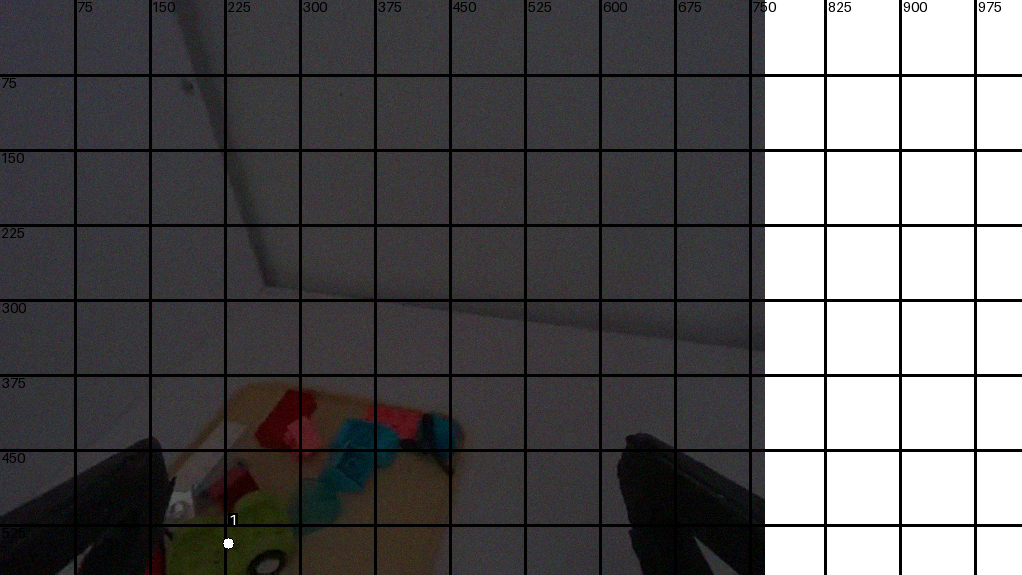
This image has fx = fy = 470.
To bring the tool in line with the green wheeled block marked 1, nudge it left.
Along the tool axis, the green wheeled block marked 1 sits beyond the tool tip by 16.7 centimeters.
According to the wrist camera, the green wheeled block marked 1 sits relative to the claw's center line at 26.1 centimeters down.
